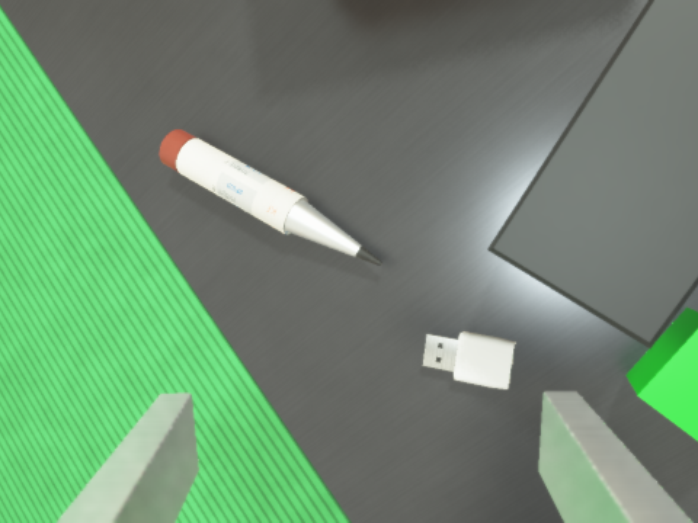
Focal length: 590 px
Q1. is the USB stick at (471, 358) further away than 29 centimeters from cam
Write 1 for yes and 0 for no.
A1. 0

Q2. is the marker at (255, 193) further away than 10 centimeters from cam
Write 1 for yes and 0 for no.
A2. 1

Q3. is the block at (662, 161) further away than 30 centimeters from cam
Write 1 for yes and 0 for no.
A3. 0

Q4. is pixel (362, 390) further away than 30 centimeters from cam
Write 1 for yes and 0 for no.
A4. 0

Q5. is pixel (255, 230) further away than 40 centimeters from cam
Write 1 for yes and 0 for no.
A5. 0

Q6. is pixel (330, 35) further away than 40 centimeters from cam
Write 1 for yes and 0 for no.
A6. 0

